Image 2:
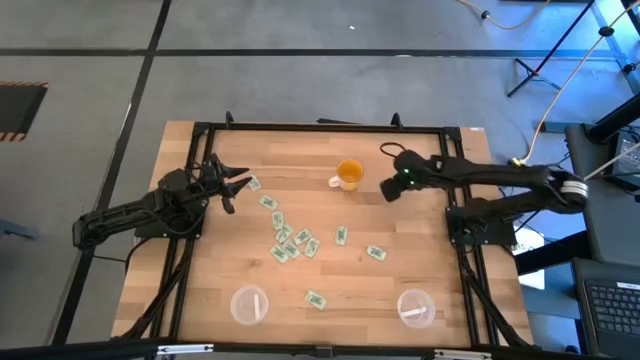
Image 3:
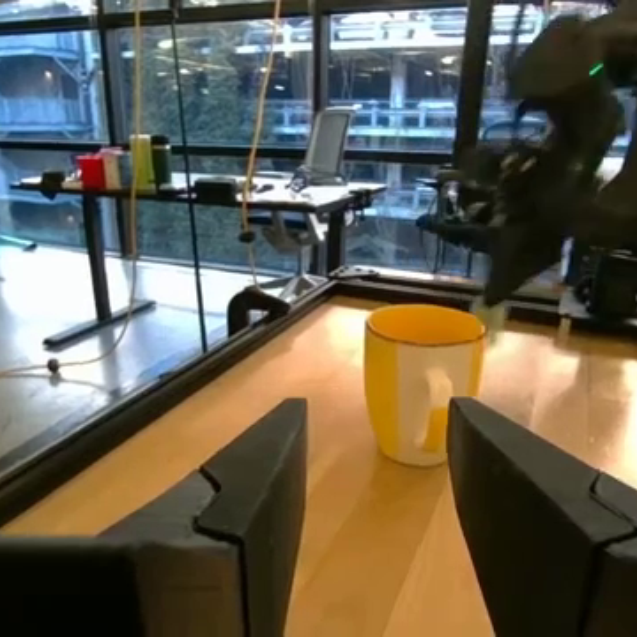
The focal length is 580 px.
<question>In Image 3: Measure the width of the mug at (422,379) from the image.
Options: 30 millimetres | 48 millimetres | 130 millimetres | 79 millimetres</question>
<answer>79 millimetres</answer>
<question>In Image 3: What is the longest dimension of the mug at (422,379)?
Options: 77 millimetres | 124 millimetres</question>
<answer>124 millimetres</answer>
